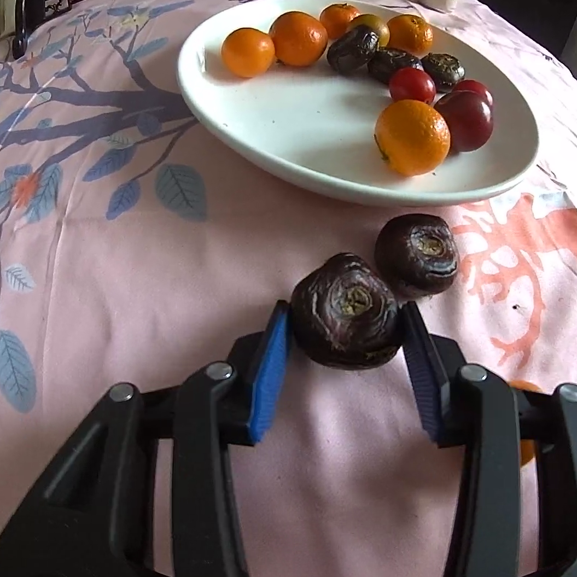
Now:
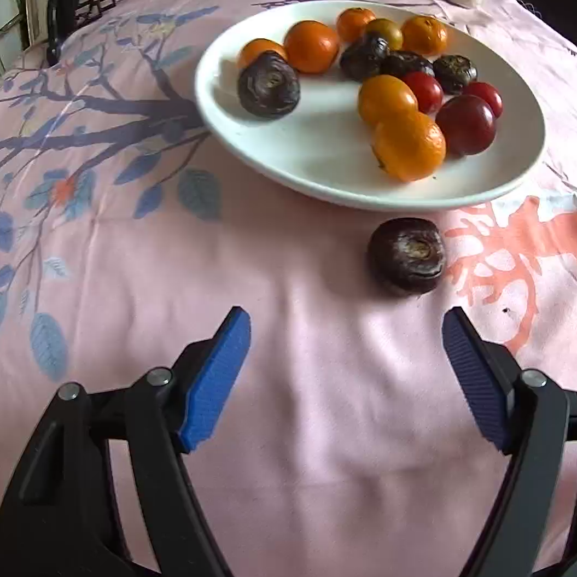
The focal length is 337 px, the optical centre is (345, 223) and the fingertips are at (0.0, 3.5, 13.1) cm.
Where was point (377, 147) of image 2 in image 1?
[380, 138]
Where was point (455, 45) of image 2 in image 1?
[441, 44]
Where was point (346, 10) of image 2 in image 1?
[330, 6]
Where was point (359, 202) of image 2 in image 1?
[365, 195]
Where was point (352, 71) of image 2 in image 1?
[341, 65]
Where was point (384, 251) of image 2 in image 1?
[397, 249]
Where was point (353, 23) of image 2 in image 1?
[338, 18]
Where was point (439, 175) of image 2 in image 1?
[439, 170]
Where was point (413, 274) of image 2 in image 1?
[431, 272]
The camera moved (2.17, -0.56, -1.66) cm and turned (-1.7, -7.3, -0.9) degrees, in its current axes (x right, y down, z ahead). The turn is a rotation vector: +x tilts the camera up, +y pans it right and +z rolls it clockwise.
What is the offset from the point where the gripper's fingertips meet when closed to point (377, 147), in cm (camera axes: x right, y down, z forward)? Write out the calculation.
Match in image 1: (380, 138)
Lens distortion: small
Corrected for the turn = (380, 138) rotated by (1.7, 7.3, 0.9) degrees = (426, 126)
Parallax in x = 426 - 377 = 49 px
Pixels from centre = 426 - 345 = 81 px
Depth = (focal length * move right - pixels from centre * move ahead) / parallax = (337 * 2.17 - 81 * (-1.66)) / 49 = (731.29 - (-134.46)) / 49 = 865.75 / 49 = 17.7 cm
Right of the camera = (x - centre x) * depth / focal length = (377 - 345) * 17.7 / 337 = 1.7 cm
Down from the camera = (y - centre y) * depth / focal length = (147 - 223) * 17.7 / 337 = -4.0 cm
From the fingertips = (right, down, depth) - fingertips = (1.7, -4.0, 17.7) - (0.0, 3.5, 13.1) = (1.7, -7.5, 4.6) cm
Is that point where the fingertips would close? no
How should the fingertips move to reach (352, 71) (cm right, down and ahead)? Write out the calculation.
Match in image 1: (341, 65)
Lens distortion: significant, but it mostly cancels in the depth
Corrected for the turn = (341, 65) rotated by (1.7, 7.3, 0.9) degrees = (387, 52)
Parallax in x = 387 - 352 = 35 px
Pixels from centre = 387 - 345 = 42 px
Depth = (focal length * move right - pixels from centre * move ahead) / parallax = (337 * 2.17 - 42 * (-1.66)) / 35 = (731.29 - (-69.72)) / 35 = 801.01 / 35 = 22.9 cm
Right of the camera ≈ 0.5 cm
Down from the camera ≈ -11.1 cm
From the fingertips = (right, down, depth) - fingertips = (0.5, -11.1, 22.9) - (0.0, 3.5, 13.1) = (0.5, -14.6, 9.8) cm
Is that point where the fingertips would close? no
